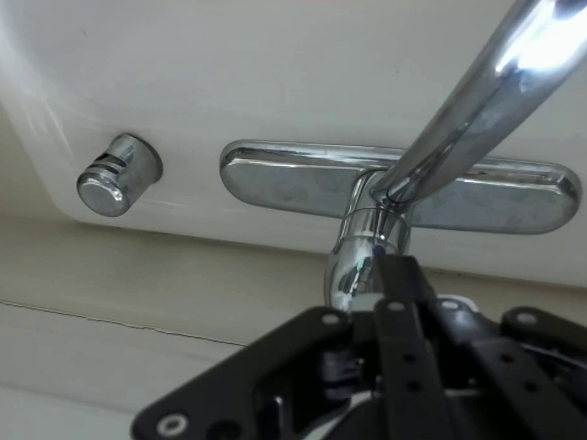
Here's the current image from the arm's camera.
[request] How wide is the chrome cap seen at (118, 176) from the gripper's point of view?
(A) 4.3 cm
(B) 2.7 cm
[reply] (A)
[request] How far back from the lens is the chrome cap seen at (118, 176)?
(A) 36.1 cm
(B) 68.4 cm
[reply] (A)
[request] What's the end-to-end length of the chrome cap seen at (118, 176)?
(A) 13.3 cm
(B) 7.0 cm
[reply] (B)
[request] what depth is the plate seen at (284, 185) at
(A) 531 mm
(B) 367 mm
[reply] (B)
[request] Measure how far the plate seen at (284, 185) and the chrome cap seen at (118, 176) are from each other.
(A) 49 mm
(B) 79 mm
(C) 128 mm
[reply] (C)
